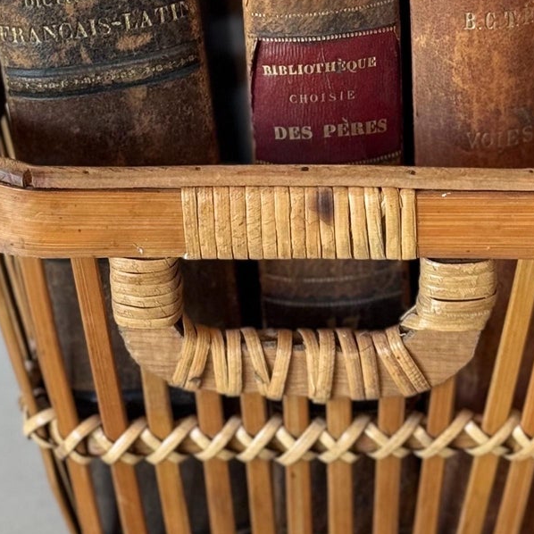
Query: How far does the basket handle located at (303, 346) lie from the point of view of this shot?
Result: 59.6 cm
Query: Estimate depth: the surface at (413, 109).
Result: 60.4 cm
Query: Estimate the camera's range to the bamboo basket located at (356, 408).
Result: 63.5 cm
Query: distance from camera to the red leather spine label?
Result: 59.6 cm
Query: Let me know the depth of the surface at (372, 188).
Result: 56.0 cm
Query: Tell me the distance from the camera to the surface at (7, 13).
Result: 57.9 cm
